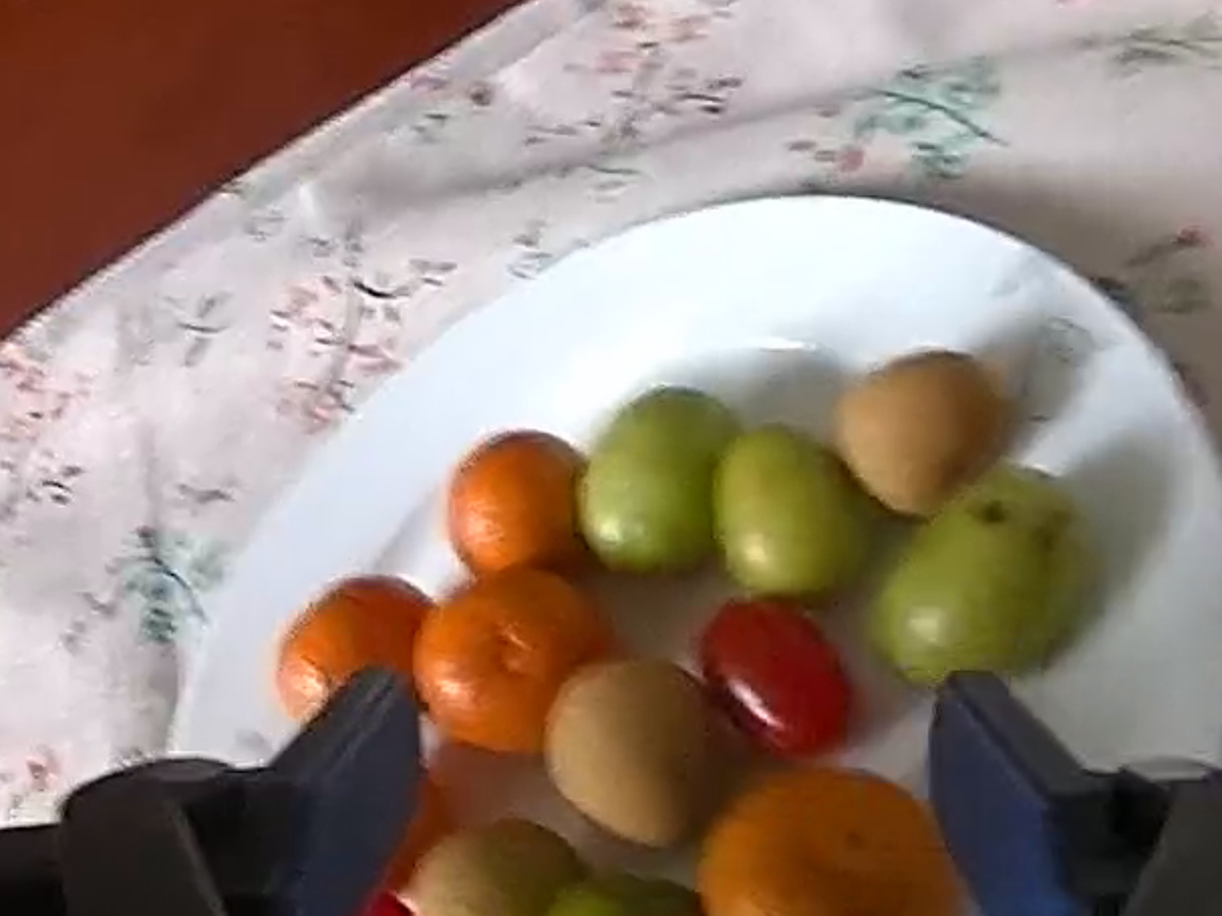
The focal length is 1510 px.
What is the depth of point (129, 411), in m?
0.39
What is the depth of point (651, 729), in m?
0.23
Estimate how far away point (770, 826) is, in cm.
20.4
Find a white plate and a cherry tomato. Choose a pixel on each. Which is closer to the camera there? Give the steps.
White plate: at (782, 298), depth ~ 29.8 cm
Cherry tomato: at (770, 663), depth ~ 23.7 cm
Depths: 23.7 < 29.8
Closer: cherry tomato
